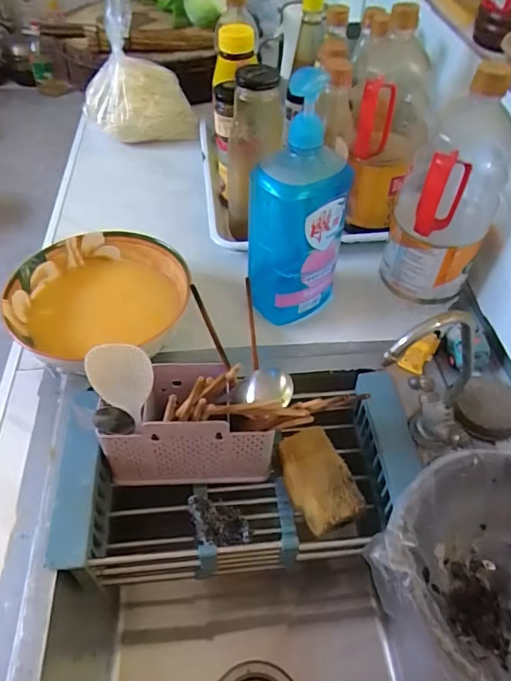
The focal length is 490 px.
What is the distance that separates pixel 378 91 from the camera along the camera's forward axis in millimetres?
599

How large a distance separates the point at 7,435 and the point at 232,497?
256mm

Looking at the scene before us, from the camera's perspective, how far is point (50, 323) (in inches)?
23.18

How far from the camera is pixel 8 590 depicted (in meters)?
0.428

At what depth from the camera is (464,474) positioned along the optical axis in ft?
1.487

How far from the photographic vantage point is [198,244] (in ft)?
2.803

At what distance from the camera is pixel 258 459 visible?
1.765 ft

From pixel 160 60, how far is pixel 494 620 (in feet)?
3.596

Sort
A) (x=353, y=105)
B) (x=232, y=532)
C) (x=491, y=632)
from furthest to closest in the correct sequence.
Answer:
(x=353, y=105), (x=232, y=532), (x=491, y=632)

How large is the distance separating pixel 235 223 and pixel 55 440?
0.413m

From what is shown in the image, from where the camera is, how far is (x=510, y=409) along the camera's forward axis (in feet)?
1.728

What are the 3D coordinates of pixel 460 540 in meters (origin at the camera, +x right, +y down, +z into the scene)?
(0.188, 0.184, 0.447)

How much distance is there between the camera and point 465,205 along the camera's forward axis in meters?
0.560

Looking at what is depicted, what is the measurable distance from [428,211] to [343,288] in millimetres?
185

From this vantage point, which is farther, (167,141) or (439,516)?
(167,141)

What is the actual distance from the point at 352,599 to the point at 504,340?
1.416 feet

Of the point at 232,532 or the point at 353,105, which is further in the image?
the point at 353,105

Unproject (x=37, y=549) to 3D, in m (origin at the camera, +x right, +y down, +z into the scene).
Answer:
(-0.199, 0.191, 0.445)

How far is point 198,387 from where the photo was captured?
0.404 meters

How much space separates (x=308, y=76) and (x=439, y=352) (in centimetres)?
35.7

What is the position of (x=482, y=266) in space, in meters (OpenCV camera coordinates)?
(0.283, -0.092, 0.607)

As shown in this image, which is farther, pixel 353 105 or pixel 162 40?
pixel 162 40

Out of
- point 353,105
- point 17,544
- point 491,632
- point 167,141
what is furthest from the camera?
point 167,141
